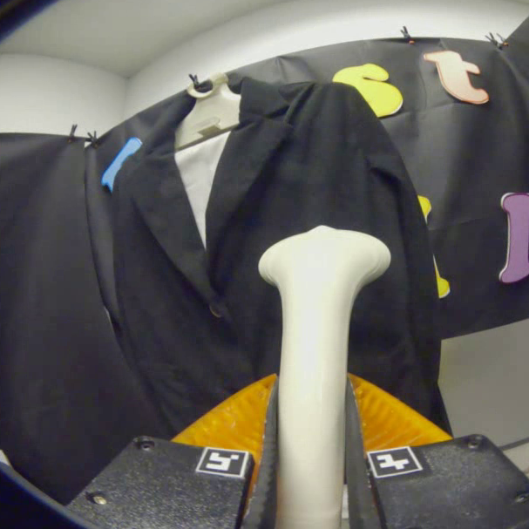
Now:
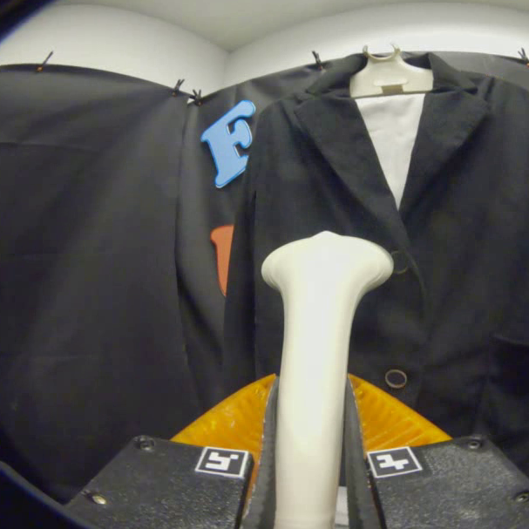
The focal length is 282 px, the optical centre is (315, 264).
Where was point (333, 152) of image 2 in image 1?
[153, 218]
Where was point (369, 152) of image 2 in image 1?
[185, 210]
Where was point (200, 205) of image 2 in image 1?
[112, 248]
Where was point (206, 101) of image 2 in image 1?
[101, 142]
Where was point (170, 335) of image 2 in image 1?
[120, 370]
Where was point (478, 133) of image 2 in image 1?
[274, 166]
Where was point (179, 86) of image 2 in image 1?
[73, 132]
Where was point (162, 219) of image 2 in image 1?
[83, 267]
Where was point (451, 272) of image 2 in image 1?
[258, 310]
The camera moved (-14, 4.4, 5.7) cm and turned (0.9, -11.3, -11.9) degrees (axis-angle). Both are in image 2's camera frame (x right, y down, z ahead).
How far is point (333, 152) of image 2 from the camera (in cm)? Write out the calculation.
Match in image 1: (153, 218)
Lens distortion: too large to triangulate
Estimated depth ≈ 27.8 cm
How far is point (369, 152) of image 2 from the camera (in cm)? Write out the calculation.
Match in image 1: (185, 210)
Lens distortion: too large to triangulate
Estimated depth ≈ 27.0 cm
